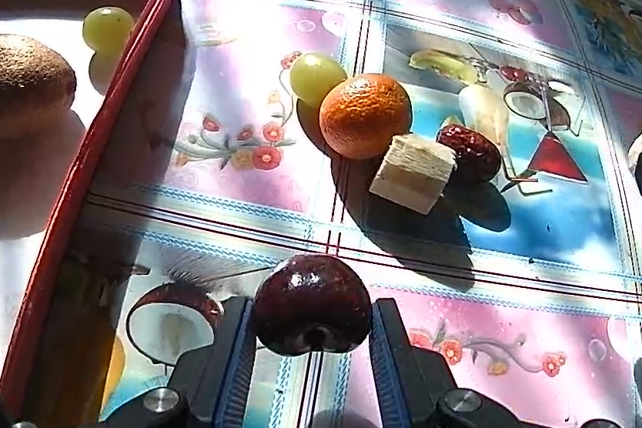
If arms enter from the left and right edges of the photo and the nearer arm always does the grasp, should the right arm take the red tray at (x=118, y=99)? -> No.
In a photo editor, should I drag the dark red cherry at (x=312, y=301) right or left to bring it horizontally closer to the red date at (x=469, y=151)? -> Right.
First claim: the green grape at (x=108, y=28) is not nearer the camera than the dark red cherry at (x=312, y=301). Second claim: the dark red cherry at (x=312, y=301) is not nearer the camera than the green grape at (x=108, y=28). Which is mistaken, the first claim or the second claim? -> The second claim.
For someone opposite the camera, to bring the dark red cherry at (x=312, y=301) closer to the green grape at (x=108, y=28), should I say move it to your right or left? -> Right.
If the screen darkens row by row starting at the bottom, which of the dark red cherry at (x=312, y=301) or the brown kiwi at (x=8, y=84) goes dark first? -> The dark red cherry.
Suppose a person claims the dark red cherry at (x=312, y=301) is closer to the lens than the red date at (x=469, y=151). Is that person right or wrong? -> Right.
